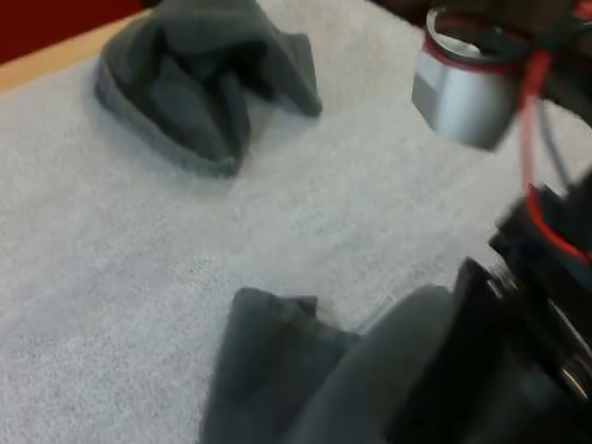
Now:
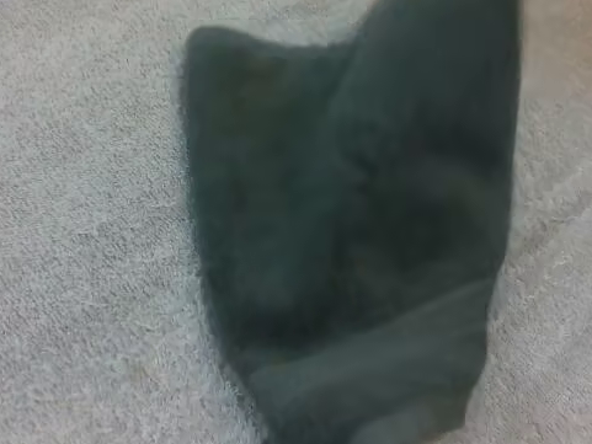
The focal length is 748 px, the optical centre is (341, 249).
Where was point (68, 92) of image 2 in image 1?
[156, 353]
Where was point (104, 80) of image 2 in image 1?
[185, 337]
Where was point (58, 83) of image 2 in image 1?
[147, 346]
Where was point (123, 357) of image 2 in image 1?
out of view
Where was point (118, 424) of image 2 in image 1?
out of view
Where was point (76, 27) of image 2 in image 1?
[159, 294]
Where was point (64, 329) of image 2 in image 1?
out of view
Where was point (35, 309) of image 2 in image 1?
out of view
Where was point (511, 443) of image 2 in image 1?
out of view
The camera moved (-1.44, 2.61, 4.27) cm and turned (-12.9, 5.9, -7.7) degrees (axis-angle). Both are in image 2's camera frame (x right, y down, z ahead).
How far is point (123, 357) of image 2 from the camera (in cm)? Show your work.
In image 1: out of view, so can't triangulate
Depth by eye ≈ 34.0 cm
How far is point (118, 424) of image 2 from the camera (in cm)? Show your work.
In image 1: out of view, so can't triangulate
Depth by eye ≈ 32.5 cm
